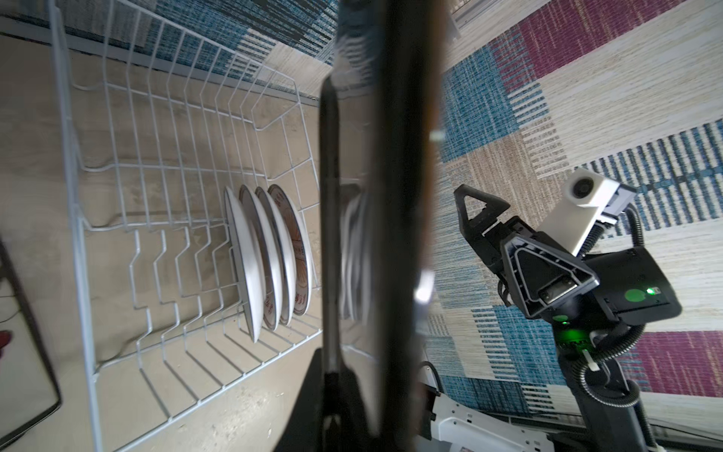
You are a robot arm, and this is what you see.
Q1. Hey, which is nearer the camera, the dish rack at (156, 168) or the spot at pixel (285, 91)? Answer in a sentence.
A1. Of the two, the dish rack at (156, 168) and the spot at pixel (285, 91), the one nearest the camera is the dish rack at (156, 168).

